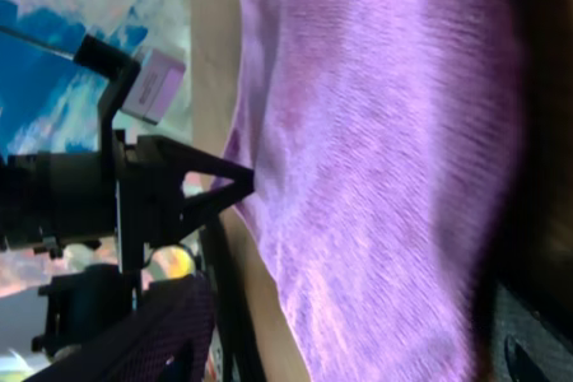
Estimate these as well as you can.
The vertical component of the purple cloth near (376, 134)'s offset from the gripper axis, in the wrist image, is nineteen millimetres up.
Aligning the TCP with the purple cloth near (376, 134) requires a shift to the right.
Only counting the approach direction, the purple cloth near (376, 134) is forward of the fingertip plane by fifty-six millimetres.
